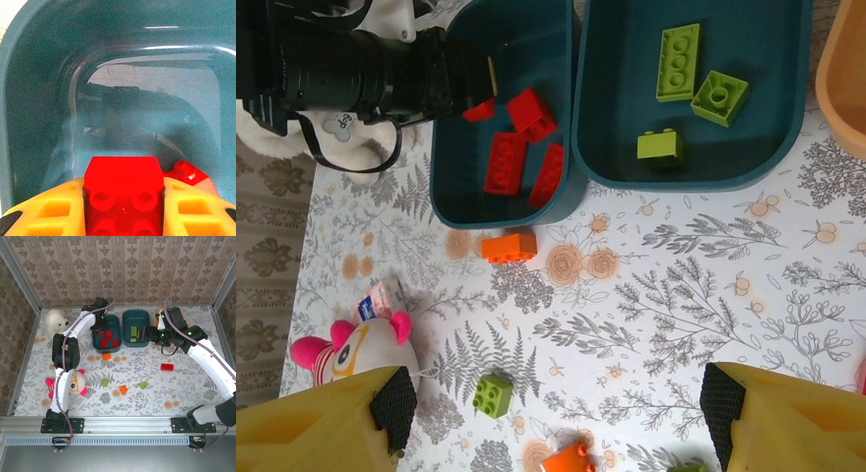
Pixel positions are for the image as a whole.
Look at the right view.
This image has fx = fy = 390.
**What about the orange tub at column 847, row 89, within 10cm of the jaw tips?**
No

